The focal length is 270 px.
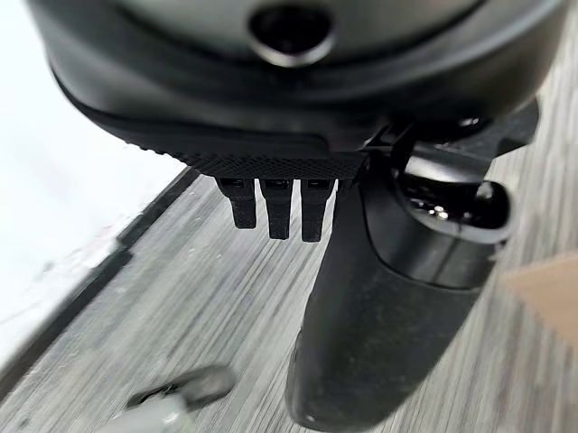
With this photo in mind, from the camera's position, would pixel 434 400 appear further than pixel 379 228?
Yes

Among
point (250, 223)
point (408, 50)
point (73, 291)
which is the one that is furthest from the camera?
point (73, 291)

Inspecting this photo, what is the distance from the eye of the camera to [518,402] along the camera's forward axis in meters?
0.624

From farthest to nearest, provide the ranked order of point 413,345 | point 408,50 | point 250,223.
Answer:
point 250,223 > point 413,345 > point 408,50

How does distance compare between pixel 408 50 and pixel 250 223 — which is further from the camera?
pixel 250 223

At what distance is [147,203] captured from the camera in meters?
0.622

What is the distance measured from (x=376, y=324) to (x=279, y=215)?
0.271 ft

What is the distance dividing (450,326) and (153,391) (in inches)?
23.14

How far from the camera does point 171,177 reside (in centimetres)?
65.2

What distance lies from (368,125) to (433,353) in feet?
0.197

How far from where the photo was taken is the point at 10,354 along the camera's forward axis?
45.6 centimetres

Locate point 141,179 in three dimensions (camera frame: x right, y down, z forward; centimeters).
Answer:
(-33.4, -9.9, 56.7)

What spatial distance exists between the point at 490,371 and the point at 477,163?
2.580 ft

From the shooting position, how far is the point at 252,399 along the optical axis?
1.728 ft

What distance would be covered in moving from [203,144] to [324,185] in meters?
0.051

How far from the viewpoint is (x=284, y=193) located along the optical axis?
119mm

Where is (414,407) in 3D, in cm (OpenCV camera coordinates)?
(23.2, 37.4, 57.3)

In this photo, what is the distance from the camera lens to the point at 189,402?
495mm

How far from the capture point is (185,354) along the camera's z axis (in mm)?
531

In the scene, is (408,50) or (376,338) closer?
(408,50)

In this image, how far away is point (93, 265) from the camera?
0.547 m

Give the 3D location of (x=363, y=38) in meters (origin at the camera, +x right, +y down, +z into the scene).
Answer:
(0.010, -0.031, 0.044)
